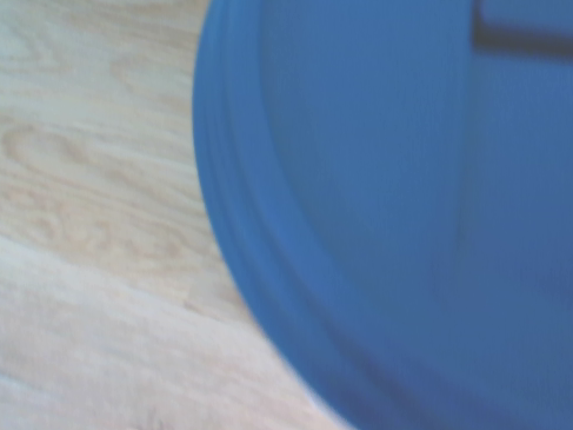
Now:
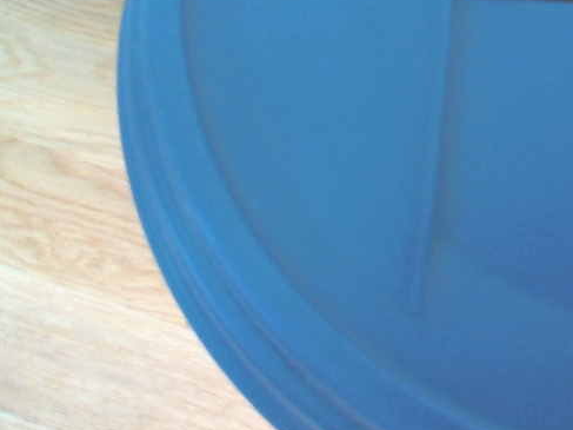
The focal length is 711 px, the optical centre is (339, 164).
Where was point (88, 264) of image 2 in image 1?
[96, 246]
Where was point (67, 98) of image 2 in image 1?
[83, 92]
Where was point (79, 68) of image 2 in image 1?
[95, 65]
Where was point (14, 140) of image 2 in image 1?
[32, 129]
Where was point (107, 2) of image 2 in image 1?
[123, 6]
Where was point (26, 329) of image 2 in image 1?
[35, 304]
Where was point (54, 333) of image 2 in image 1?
[61, 309]
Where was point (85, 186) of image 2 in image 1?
[96, 174]
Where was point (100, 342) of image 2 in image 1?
[104, 318]
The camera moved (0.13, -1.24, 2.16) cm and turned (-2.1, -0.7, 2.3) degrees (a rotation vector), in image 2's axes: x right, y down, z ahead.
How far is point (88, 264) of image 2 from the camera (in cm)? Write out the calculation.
Same point in image 1: (96, 246)
Lens distortion: small
Without the rotation = (96, 246) rotated by (2.1, 0.7, -2.3) degrees = (109, 229)
Parallax in y = 229 - 264 = -35 px
Pixels from centre = 229 - 164 = 65 px
Depth = (focal length · move down - pixels from centre · move ahead) / parallax = (711 · (-1.24) - 65 · 2.16) / (-35) = (-881.64 - 140.4) / (-35) = -1022.04 / (-35) = 29.2 cm
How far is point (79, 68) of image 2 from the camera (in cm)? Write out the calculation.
Same point in image 1: (95, 65)
Lens distortion: small
Without the rotation = (95, 65) rotated by (2.1, 0.7, -2.3) degrees = (99, 49)
Parallax in x = 99 - 79 = 20 px
Pixels from centre = 99 - 339 = -240 px
Depth = (focal length · move right - pixels from centre · move ahead) / parallax = (711 · 0.13 - (-240) · 2.16) / 20 = (92.43 - (-518.4)) / 20 = 610.83 / 20 = 30.5 cm
